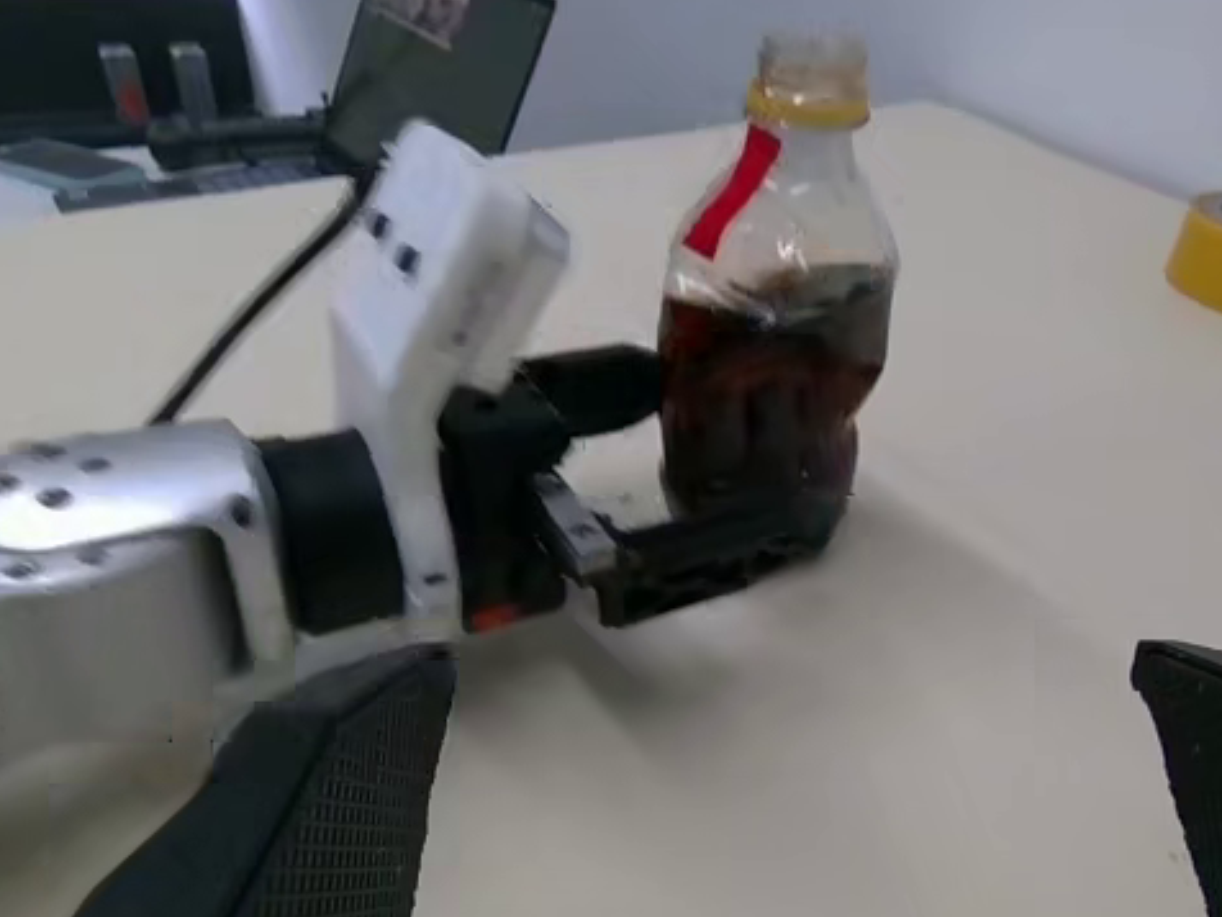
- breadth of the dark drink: 6 cm.
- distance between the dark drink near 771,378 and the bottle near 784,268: 3 cm.
